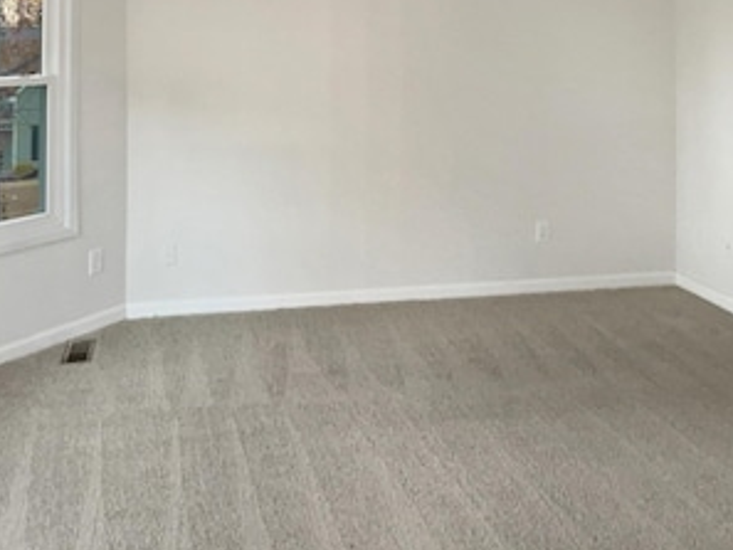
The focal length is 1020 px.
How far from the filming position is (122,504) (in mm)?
3220

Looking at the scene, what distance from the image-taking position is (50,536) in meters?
2.98

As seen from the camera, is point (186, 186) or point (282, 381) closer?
point (282, 381)

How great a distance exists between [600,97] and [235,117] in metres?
2.25

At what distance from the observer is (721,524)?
10.1 feet

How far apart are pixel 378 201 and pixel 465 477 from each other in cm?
285

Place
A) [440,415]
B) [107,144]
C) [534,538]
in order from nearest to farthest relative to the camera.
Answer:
[534,538] → [440,415] → [107,144]

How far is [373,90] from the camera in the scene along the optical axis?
6005 mm

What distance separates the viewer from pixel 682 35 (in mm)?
6324

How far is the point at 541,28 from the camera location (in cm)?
623

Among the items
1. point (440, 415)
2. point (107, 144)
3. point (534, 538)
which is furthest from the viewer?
point (107, 144)

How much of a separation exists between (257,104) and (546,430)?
2.79 m

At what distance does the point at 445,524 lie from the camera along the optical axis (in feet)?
10.1

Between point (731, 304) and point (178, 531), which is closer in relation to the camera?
point (178, 531)

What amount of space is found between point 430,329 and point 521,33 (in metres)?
1.96

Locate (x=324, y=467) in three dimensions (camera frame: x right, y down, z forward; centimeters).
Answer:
(-15, 68, 355)

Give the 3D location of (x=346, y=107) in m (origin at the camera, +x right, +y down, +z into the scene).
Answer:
(-0.12, -0.97, 5.97)

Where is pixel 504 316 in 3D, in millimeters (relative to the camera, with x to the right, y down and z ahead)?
(779, 242, 5779)

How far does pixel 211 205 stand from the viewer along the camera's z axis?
582cm

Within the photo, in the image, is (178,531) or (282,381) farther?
(282,381)

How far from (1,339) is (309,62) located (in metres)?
2.34

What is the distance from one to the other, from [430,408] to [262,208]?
2115mm

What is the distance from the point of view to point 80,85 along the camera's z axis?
523 centimetres
